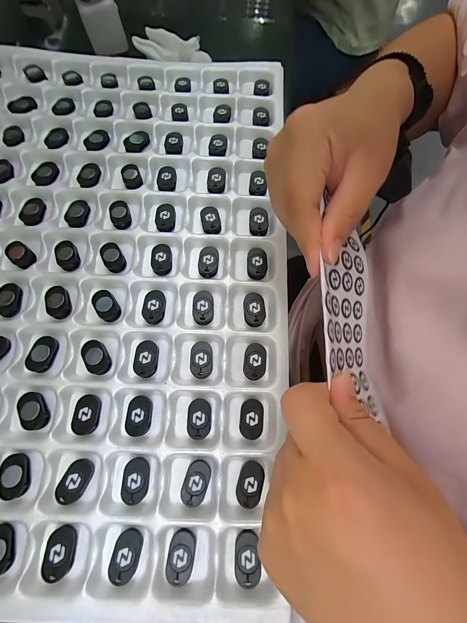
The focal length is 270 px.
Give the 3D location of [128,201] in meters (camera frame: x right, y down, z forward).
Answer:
(-0.102, -0.106, 0.263)

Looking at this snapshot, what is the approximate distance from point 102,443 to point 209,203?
0.732ft

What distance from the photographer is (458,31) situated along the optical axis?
0.733 feet

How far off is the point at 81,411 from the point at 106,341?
2.18 inches

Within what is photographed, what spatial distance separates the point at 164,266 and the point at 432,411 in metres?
0.23

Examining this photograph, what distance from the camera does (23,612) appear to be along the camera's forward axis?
0.554ft

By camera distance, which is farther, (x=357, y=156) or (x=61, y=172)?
(x=61, y=172)

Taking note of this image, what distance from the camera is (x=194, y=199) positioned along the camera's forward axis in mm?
258

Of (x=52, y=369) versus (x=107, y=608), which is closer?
(x=107, y=608)

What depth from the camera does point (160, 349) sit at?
22.8cm

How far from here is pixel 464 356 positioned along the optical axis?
169mm

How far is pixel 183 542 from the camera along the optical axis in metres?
0.19

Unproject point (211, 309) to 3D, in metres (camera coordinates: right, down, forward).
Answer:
(-0.018, -0.001, 0.230)

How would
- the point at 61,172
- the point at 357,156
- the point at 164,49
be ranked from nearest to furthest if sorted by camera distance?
the point at 357,156 → the point at 61,172 → the point at 164,49

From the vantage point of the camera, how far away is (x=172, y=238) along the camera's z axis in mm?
247

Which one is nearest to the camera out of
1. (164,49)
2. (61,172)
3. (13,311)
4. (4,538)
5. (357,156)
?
(357,156)

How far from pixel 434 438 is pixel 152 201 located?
0.29 metres

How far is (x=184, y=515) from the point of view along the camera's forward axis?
7.54 inches

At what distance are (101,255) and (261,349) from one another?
0.538 feet

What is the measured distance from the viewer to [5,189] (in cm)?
25.8

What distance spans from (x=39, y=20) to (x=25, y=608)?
2.166 feet

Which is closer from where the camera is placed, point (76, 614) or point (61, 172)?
point (76, 614)

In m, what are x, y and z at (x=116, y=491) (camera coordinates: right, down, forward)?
(-0.087, 0.133, 0.201)
